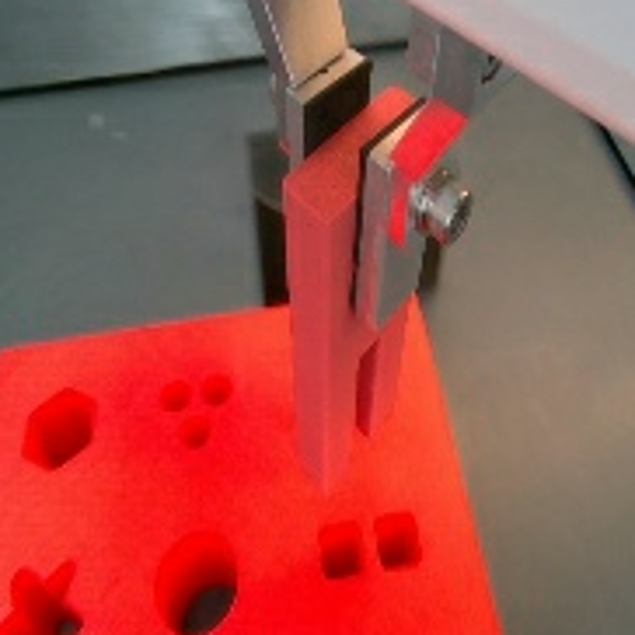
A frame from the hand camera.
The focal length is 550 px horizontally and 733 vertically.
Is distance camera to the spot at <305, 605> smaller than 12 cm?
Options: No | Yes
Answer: No
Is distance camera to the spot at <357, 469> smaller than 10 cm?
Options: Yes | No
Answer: No
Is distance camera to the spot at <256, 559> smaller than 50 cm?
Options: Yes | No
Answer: Yes
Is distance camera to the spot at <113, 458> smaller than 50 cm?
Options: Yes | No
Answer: Yes
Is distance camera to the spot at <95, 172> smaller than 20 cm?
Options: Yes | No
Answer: No
